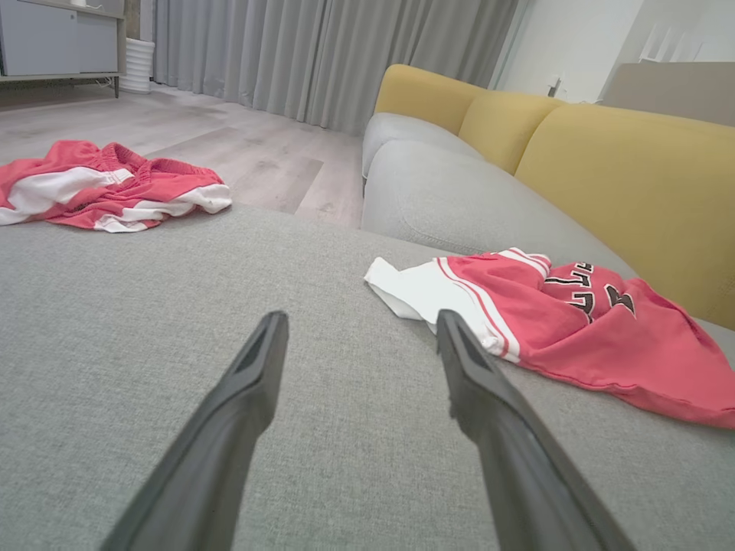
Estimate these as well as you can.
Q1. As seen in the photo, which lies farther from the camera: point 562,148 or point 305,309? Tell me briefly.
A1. I think point 562,148.

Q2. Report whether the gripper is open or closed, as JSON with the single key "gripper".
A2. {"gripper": "open"}

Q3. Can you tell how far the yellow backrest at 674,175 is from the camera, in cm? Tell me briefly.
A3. Around 82.4 centimeters.

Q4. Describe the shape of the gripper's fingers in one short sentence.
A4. They are long and narrow, tapering towards blunt tips.

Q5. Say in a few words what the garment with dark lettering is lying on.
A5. the grey sofa seat

